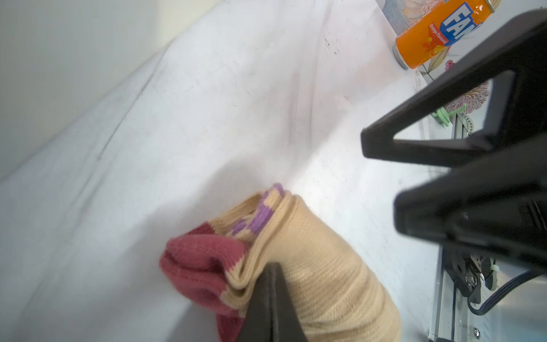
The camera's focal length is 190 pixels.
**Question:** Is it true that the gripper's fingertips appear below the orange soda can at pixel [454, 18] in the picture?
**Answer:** Yes

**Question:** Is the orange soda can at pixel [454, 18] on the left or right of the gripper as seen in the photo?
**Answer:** Right

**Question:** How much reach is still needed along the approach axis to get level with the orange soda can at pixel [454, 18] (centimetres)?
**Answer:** 28.2 cm

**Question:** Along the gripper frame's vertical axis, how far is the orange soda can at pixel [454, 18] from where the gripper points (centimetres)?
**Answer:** 14.4 cm up

